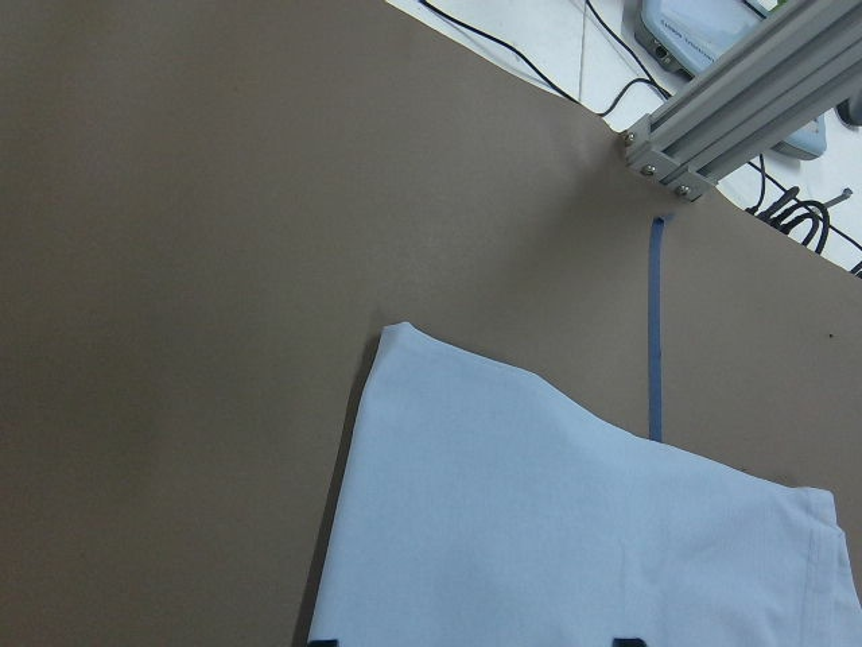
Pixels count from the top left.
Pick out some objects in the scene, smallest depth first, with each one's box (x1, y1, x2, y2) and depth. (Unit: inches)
white cloth: [310, 324, 862, 647], 11.5 in
aluminum profile beam: [625, 0, 862, 199], 13.4 in
blue tape strip: [648, 217, 665, 442], 17.0 in

